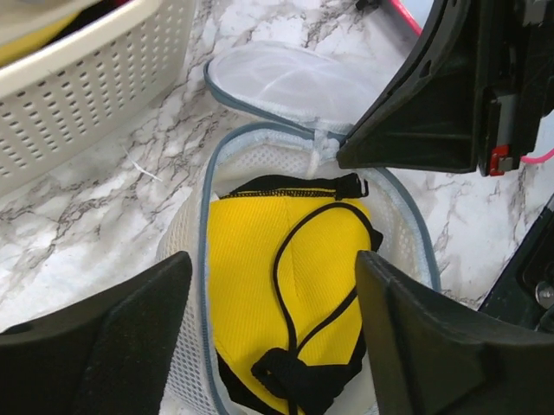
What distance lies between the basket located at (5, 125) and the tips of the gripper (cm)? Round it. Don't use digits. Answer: fifteen centimetres
